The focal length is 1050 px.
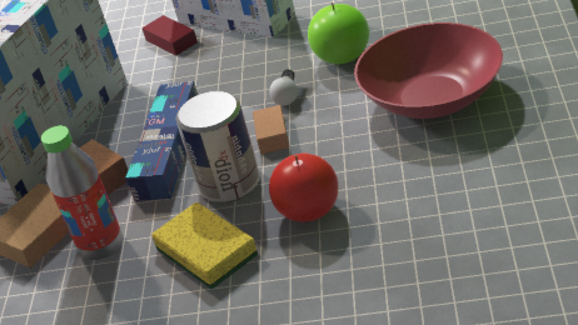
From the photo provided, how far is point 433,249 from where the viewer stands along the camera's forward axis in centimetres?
107.7

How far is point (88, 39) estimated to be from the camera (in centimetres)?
135.5

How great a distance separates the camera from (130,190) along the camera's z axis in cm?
122.5

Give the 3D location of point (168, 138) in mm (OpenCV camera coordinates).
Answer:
(-146, -30, 1258)

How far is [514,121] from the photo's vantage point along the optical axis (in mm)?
1212

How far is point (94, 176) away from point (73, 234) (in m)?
0.078

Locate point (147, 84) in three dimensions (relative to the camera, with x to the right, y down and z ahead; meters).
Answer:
(-0.195, -0.108, 1.433)

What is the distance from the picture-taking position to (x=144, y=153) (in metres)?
1.244

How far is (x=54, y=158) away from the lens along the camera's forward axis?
1.093 m

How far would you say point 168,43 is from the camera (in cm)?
147.2

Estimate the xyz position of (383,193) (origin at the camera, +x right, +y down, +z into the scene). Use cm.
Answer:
(10.4, 3.4, 116.0)

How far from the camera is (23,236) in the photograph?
117.9cm

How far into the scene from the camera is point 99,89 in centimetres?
139.0
